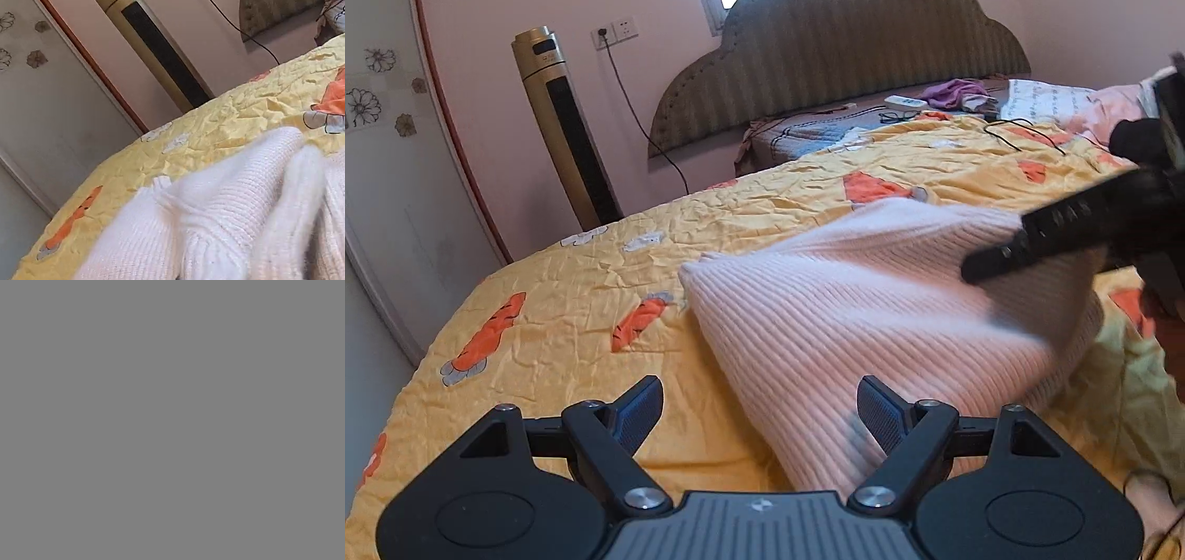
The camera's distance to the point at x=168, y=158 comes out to 57cm.
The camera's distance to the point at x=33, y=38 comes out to 145cm.
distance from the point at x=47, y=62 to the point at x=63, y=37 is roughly 24cm
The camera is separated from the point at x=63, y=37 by 163cm.
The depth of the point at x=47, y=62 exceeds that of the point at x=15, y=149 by 32cm.
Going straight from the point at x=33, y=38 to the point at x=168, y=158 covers 124cm.
